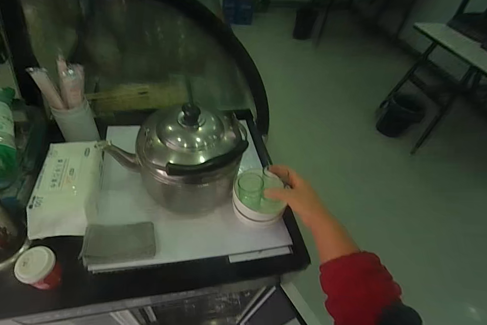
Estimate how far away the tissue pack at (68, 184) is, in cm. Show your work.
Endpoints: (64, 142), (64, 235)
True size ≈ 20.3 cm
Size in pixels = 235 - 142 = 93 px
Focal length ≈ 260 px
Depth = focal length * true size / size in pixels = 260 * 20.3 / 93 = 56.8 cm
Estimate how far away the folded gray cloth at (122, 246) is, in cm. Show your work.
Endpoints: (82, 246), (155, 238)
True size ≈ 14.7 cm
Size in pixels = sqrt((155 - 82)^2 + (246 - 238)^2) = 73 px
Depth = focal length * true size / size in pixels = 260 * 14.7 / 73 = 52.4 cm
